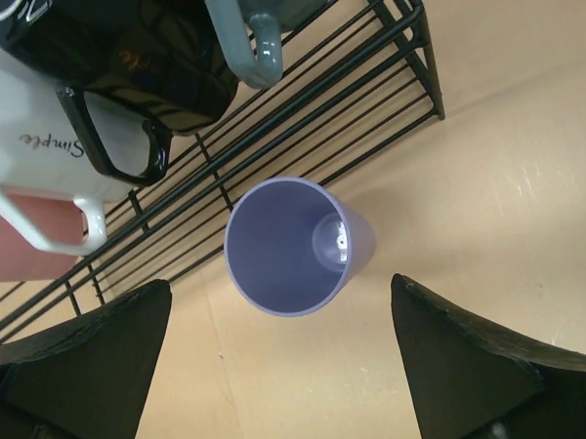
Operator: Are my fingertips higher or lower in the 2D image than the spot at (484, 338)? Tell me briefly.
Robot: The fingertips are higher in the 2D image.
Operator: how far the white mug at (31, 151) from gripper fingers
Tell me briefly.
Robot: 0.152 m.
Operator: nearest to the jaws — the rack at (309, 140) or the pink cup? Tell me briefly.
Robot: closer: the pink cup
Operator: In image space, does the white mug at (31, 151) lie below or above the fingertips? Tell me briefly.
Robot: In the camera image, the white mug at (31, 151) is above the fingertips.
